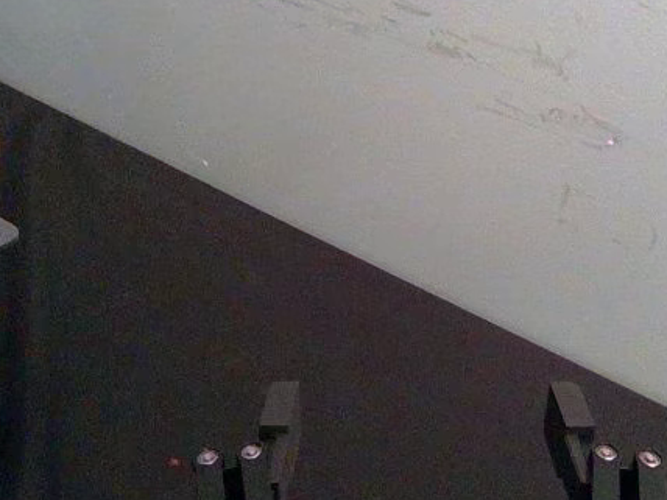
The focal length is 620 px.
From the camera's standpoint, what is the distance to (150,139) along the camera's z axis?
493mm

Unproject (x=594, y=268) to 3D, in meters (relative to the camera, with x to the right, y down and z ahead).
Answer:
(0.177, 0.013, 0.403)

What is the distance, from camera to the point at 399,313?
41.0 cm

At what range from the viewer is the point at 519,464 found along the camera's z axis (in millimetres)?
336

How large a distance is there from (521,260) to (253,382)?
0.204 m

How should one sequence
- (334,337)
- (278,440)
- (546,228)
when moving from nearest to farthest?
(278,440) < (334,337) < (546,228)

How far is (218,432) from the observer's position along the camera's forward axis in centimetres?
30.4

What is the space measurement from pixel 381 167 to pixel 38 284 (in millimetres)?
222

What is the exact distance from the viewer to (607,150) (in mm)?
368

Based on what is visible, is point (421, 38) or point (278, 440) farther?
point (421, 38)

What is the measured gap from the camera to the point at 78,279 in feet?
1.163

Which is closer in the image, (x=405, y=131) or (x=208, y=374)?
(x=208, y=374)

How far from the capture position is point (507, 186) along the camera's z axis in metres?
0.402

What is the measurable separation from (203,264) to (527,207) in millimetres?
215

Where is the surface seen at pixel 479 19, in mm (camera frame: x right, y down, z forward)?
(90, -143, 364)

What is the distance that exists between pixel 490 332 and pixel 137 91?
319 millimetres

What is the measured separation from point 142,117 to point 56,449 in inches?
11.15

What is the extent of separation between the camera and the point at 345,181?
445mm

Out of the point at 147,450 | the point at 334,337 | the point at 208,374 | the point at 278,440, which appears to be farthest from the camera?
the point at 334,337

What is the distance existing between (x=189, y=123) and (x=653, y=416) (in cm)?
39.2

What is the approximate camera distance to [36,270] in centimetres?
35.2

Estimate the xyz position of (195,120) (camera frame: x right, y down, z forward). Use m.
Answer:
(-0.103, -0.098, 0.470)
